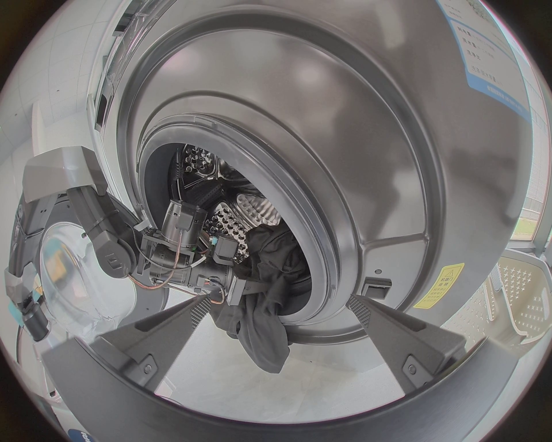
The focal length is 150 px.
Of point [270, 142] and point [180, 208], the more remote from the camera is point [180, 208].
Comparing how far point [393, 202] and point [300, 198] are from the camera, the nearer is point [393, 202].
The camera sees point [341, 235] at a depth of 9.1 cm.
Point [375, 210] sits 7.1 cm from the camera.
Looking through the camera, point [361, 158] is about 6.1 cm away.
